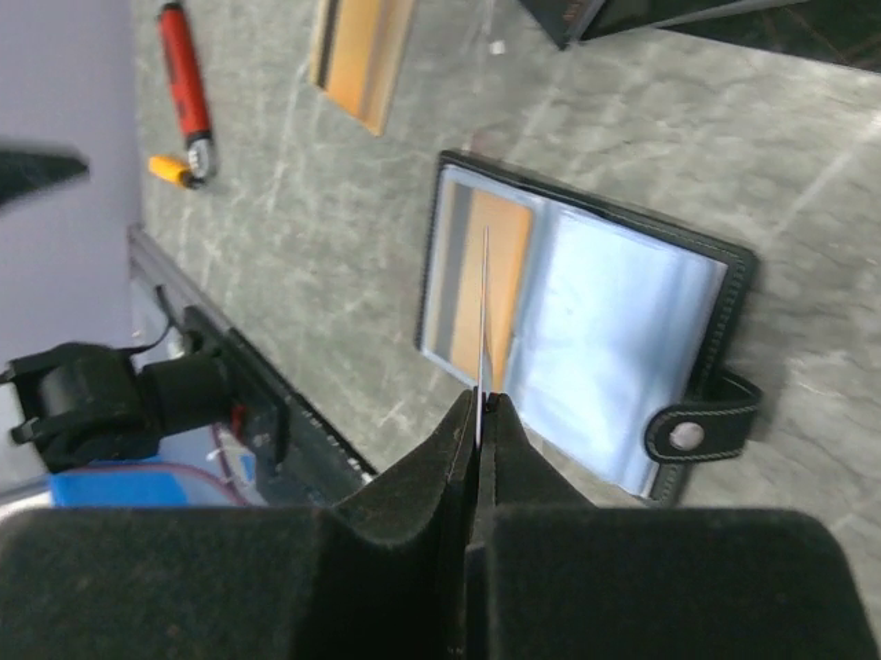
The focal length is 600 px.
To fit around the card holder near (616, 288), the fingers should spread 10.1cm.
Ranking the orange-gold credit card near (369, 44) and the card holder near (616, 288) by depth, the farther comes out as the orange-gold credit card.
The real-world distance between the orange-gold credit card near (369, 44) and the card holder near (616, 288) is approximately 18.6cm.
